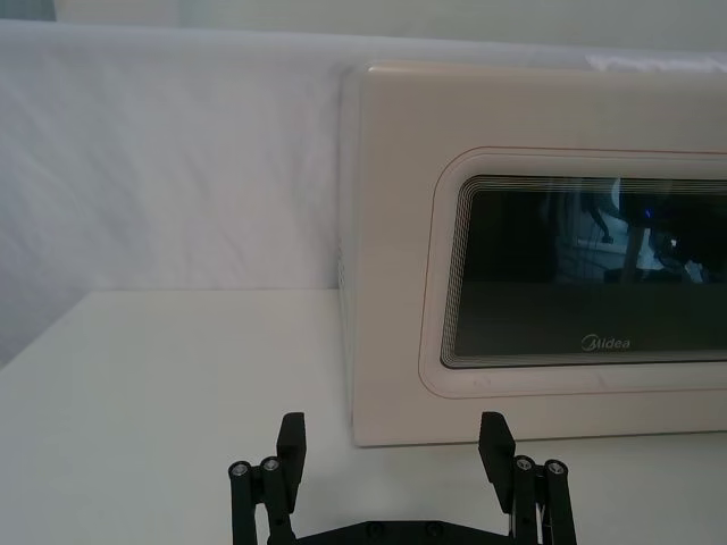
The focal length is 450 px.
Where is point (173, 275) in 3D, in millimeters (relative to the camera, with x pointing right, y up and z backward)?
(-233, -4, -540)

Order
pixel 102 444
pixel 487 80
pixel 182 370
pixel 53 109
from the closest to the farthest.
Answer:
pixel 487 80 < pixel 102 444 < pixel 182 370 < pixel 53 109

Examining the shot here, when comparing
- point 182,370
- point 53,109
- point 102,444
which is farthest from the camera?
point 53,109

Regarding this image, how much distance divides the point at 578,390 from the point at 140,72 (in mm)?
492

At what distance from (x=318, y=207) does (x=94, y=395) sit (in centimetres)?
29.5

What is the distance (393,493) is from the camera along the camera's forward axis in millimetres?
273

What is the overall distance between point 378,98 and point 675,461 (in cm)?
31.0

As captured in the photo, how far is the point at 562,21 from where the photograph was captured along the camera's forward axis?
590mm

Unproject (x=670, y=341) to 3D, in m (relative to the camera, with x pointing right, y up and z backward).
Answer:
(0.204, -0.046, -0.300)

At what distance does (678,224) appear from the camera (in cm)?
26.7

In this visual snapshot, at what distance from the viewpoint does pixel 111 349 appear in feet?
1.36

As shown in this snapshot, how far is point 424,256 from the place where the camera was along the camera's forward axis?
248mm

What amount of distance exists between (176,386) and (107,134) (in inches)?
11.31

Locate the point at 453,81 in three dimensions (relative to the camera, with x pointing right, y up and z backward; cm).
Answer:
(4.1, 9.2, -21.6)

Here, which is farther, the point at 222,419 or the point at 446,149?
the point at 222,419

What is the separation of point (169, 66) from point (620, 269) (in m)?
0.45

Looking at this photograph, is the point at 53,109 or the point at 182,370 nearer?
the point at 182,370

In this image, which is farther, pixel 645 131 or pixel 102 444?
pixel 102 444

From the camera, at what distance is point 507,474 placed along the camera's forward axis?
15.6 cm

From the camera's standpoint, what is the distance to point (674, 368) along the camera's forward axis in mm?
305

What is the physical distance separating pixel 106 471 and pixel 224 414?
0.08 meters

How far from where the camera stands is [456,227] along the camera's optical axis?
0.25 metres

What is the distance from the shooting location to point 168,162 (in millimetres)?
491
